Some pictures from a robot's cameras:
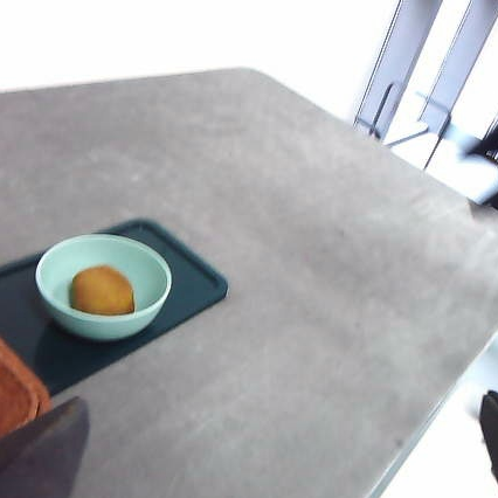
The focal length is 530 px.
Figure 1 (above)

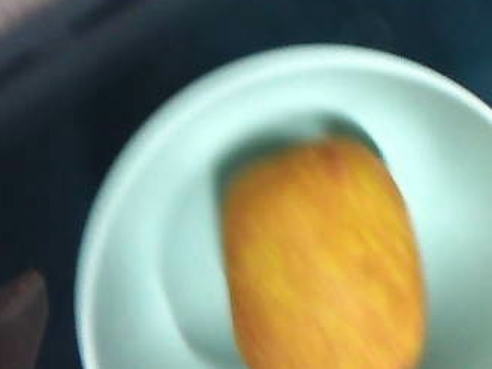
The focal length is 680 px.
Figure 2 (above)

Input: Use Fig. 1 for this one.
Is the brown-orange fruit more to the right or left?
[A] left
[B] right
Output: A
